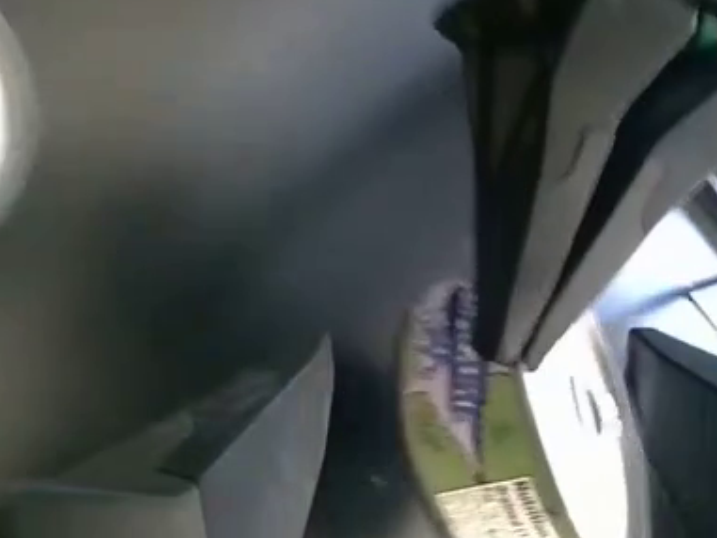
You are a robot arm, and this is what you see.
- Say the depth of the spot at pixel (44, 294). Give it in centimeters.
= 14.6
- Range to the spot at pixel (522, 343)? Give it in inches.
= 5.0
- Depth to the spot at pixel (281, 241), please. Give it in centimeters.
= 19.4
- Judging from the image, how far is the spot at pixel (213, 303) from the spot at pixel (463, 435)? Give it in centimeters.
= 7.7
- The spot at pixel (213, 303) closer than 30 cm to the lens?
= Yes
